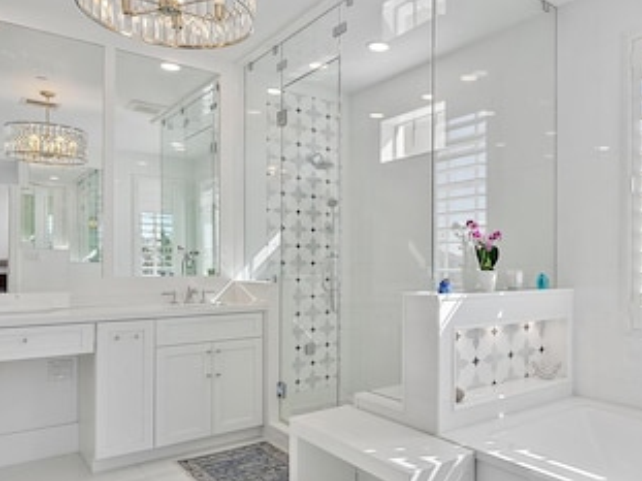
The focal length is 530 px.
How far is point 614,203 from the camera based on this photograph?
254 cm

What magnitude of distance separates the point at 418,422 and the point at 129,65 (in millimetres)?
3059

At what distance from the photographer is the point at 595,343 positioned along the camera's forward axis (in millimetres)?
2597

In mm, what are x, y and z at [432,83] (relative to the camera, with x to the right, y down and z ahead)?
(573, -766, 2604)

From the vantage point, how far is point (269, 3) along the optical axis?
10.8ft

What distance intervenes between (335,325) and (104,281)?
5.16 feet

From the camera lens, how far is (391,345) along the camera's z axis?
267 centimetres

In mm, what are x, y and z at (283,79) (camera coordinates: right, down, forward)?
(-201, -1063, 3715)

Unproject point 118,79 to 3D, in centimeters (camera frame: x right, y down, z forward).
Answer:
(-128, -105, 387)

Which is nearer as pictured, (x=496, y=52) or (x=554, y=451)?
(x=554, y=451)

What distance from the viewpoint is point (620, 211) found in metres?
2.50

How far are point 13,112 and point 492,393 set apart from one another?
323cm

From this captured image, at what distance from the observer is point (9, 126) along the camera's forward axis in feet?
11.7

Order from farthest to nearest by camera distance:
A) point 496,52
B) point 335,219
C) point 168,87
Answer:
point 168,87 → point 335,219 → point 496,52

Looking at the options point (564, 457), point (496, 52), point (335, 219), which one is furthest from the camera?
point (335, 219)

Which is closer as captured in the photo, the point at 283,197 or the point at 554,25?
the point at 554,25

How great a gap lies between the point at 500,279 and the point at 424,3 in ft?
4.76

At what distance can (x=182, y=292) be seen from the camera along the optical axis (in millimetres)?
4002

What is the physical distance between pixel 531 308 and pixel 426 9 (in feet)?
5.17

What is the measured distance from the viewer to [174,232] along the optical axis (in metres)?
3.97

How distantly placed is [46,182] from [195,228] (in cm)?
91

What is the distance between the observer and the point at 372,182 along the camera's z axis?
3.01 m

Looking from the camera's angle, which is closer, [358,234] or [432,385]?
[432,385]
